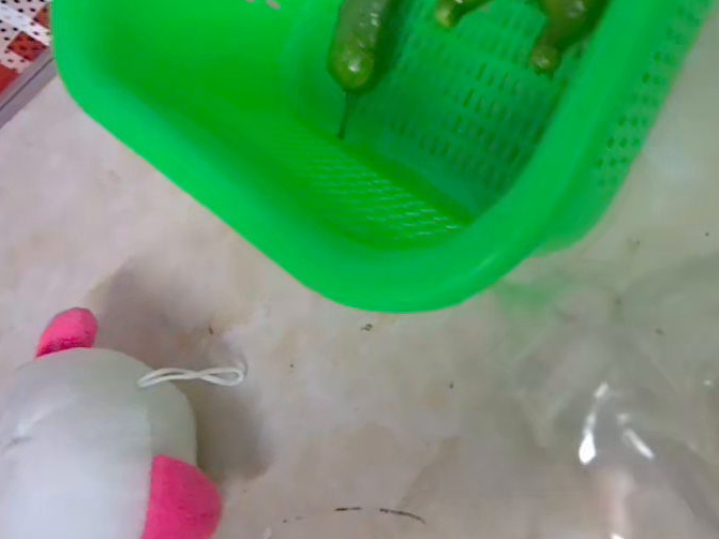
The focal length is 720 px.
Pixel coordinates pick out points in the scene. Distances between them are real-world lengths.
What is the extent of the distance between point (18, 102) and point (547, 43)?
0.423m

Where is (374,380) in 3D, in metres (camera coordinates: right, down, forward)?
(0.009, 0.045, 0.316)

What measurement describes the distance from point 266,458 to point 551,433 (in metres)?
0.145

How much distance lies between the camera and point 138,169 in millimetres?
456

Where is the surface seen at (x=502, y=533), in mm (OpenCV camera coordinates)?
(54, 93, 263)

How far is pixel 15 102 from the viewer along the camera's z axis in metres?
0.571

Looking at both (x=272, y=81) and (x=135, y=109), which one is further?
(x=272, y=81)

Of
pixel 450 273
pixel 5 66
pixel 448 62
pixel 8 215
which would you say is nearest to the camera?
pixel 450 273

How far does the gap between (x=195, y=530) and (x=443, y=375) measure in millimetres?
117

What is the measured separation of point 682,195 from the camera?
240 mm

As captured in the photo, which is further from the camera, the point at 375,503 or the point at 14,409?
the point at 14,409

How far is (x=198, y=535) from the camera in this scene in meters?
0.317

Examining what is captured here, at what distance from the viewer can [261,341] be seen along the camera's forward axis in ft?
1.196

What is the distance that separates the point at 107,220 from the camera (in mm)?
466

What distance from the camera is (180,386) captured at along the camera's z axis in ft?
1.294

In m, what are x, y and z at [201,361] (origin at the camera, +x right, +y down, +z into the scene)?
(-0.072, 0.044, 0.389)

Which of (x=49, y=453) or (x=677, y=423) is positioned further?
(x=49, y=453)

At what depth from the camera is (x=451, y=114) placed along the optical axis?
1.019ft

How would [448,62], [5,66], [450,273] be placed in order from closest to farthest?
[450,273], [448,62], [5,66]

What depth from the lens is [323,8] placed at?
1.229 ft

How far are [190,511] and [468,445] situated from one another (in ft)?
0.387

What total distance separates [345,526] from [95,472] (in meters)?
0.099

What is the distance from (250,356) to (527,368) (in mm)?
150
